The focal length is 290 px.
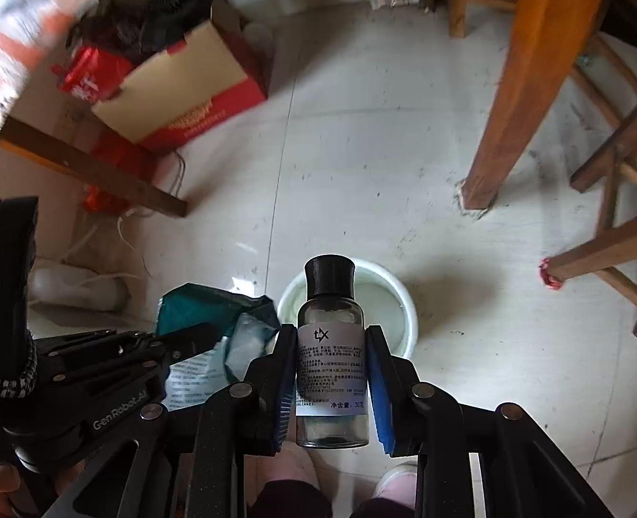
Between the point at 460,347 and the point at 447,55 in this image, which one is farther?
the point at 447,55

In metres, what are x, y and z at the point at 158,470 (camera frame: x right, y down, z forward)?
(-0.037, 0.048, 0.047)

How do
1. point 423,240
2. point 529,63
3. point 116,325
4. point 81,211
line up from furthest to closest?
1. point 81,211
2. point 116,325
3. point 423,240
4. point 529,63

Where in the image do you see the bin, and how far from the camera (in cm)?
(407,314), 33.8 cm

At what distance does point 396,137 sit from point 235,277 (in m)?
0.439

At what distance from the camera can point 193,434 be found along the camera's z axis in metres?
0.061

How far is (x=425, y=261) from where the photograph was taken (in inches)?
19.40

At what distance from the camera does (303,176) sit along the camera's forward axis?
1.926 feet

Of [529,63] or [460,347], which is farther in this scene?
[460,347]

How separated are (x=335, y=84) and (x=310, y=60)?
5.16 inches

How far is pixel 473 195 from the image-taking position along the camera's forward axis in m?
0.425

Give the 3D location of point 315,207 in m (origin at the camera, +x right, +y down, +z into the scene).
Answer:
(-0.007, -0.100, 0.568)

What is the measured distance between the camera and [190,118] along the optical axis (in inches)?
24.41

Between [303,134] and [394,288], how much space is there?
16.62 inches

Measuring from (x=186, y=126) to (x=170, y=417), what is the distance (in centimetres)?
75.4

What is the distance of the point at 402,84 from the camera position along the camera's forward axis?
21.98 inches

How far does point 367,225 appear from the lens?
0.533 meters

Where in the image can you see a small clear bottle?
[331,353]

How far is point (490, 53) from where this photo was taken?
50.6 cm
